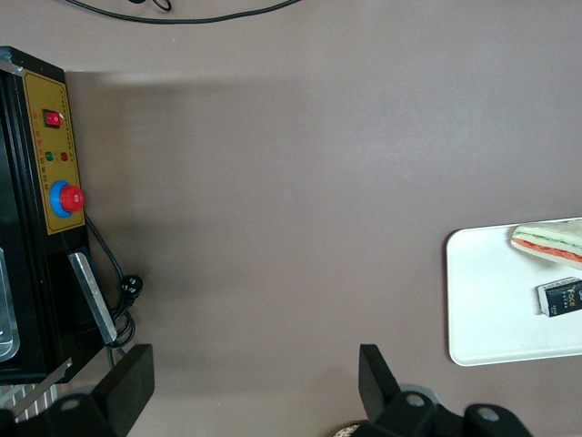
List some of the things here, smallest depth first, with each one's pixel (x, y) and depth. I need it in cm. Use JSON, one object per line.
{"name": "sandwich", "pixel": [556, 241], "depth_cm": 52.9}
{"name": "black power plug", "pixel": [132, 285], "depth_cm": 56.5}
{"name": "small black box", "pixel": [564, 296], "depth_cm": 59.4}
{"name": "white tray", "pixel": [495, 315], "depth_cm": 61.8}

